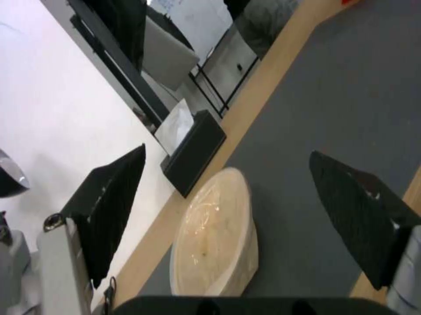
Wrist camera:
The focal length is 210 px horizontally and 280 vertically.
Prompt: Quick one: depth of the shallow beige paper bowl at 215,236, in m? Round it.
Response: 0.35 m

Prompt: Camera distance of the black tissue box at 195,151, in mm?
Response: 634 mm

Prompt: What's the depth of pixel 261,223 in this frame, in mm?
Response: 336 mm

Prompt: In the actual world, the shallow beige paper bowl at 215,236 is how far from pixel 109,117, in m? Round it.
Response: 0.53 m

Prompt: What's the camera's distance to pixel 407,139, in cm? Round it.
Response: 24 cm

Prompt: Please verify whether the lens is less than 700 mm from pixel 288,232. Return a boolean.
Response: true

